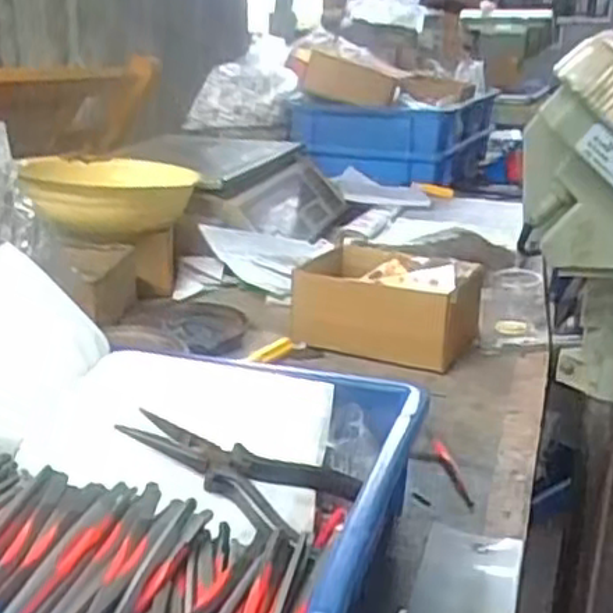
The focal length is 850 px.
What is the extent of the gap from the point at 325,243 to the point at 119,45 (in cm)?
50.6

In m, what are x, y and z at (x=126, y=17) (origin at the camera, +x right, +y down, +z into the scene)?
(-0.273, -0.436, 1.289)

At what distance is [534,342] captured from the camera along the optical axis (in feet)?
2.567

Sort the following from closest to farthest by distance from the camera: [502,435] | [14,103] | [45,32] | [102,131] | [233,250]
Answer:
[502,435], [233,250], [14,103], [102,131], [45,32]

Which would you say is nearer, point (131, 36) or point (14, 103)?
point (14, 103)

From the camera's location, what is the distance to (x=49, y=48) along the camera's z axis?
132.1 centimetres

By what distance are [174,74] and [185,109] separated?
70mm

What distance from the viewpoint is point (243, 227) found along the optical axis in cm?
98.4

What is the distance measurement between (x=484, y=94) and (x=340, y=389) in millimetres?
1207

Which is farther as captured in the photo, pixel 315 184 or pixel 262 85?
pixel 262 85

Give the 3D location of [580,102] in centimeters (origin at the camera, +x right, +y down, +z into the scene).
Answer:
(15.5, -11.6, 48.9)

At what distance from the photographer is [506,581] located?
45.4cm

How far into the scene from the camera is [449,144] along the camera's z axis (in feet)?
4.827

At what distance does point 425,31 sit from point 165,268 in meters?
1.178

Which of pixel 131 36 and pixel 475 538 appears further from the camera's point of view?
pixel 131 36

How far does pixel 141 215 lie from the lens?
2.776ft

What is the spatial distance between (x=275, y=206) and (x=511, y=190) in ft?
1.882

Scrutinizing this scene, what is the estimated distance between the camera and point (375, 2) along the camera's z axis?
6.271 ft

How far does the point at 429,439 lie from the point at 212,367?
0.175m

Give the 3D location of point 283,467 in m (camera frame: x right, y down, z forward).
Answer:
(-0.014, 0.095, 0.498)

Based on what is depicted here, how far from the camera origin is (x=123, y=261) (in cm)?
79.1

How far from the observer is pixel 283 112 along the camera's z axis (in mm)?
1407

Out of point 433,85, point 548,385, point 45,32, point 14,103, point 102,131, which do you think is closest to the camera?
point 548,385
